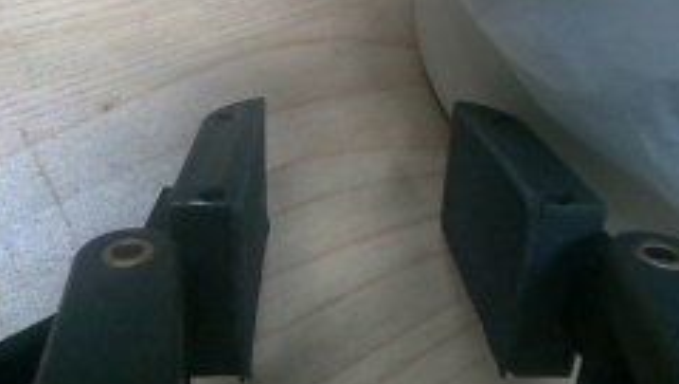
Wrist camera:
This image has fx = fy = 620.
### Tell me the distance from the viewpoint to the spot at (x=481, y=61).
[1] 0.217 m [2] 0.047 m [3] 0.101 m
3

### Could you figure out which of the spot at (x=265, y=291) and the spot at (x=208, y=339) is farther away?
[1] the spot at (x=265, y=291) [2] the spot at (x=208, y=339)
1

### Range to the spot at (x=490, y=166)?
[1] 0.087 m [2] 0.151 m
1

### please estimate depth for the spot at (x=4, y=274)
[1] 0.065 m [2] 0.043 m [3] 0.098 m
3

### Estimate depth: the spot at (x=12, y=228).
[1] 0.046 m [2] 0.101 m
2

